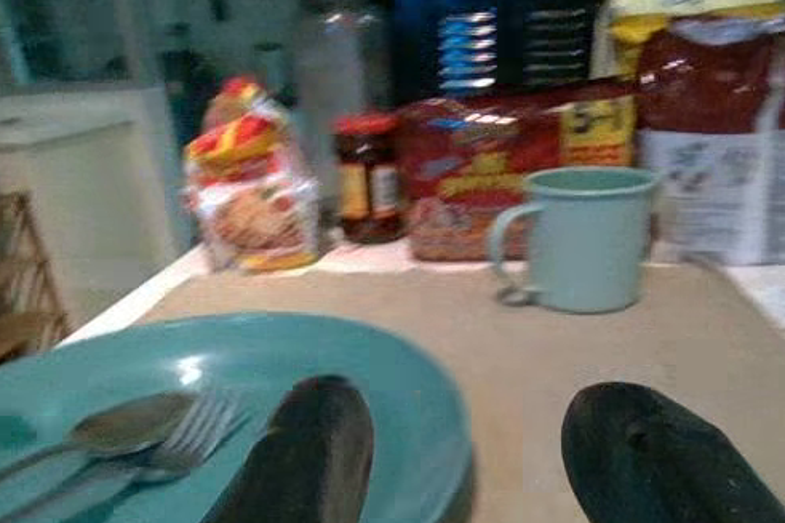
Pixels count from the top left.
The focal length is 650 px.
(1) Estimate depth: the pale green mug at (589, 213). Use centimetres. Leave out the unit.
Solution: 37.8
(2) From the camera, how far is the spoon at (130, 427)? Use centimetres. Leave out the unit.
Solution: 28.0
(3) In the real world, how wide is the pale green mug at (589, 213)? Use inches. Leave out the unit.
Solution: 3.7
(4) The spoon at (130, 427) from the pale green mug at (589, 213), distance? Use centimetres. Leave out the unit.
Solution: 27.0
